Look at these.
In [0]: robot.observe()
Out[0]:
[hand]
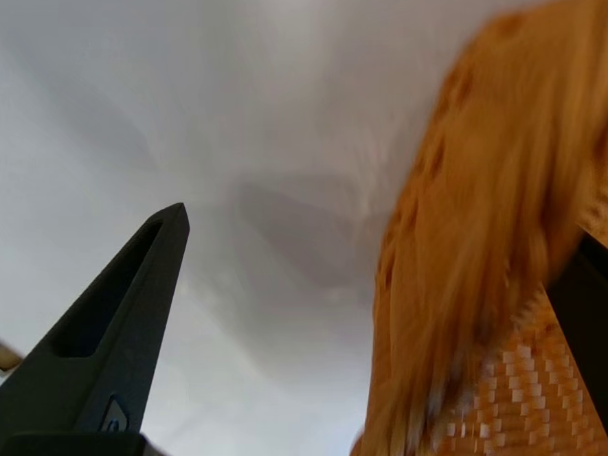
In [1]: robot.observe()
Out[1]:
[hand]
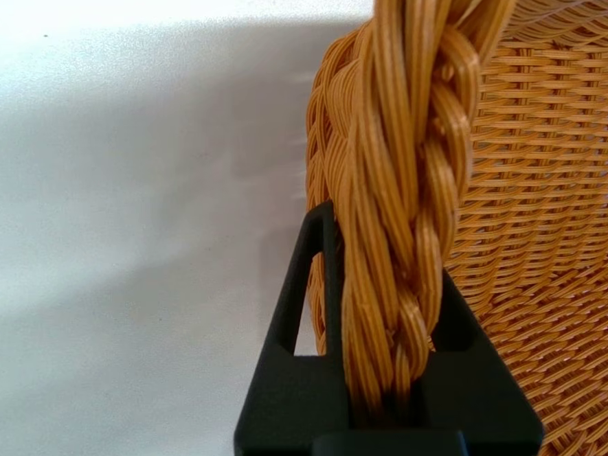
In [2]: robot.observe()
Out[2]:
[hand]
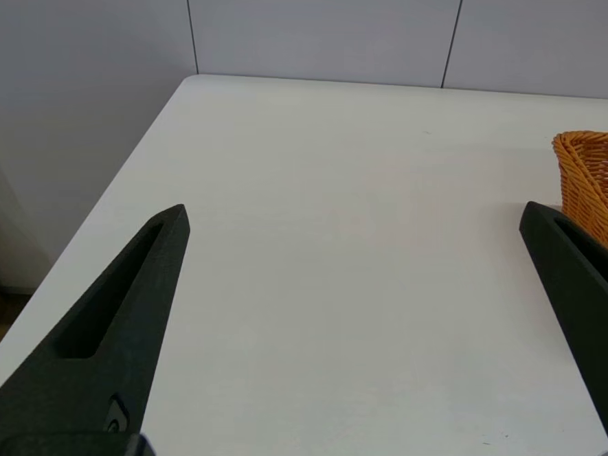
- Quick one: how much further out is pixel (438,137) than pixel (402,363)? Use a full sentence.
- With pixel (402,363) set to zero depth, pixel (438,137) sits at 0.258 meters.
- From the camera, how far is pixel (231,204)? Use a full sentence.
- From the viewpoint of this photo, pixel (231,204) is 0.472 meters away.
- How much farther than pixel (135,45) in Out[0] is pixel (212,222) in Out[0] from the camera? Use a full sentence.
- Seen from the camera, pixel (212,222) in Out[0] lies further off than pixel (135,45) in Out[0] by about 0.036 meters.
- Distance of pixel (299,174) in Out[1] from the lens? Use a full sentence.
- The range from the camera to pixel (299,174) in Out[1] is 0.167 meters.
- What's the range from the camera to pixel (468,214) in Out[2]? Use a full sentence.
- Pixel (468,214) in Out[2] appears at a camera distance of 0.472 meters.
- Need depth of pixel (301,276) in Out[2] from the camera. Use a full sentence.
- Looking through the camera, pixel (301,276) in Out[2] is about 0.398 meters away.
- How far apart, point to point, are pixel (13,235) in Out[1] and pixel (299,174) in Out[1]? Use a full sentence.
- The straight-line distance between pixel (13,235) in Out[1] and pixel (299,174) in Out[1] is 0.092 meters.
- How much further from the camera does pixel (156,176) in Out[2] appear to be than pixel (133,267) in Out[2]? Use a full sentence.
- The depth of pixel (156,176) in Out[2] exceeds that of pixel (133,267) in Out[2] by 0.412 meters.
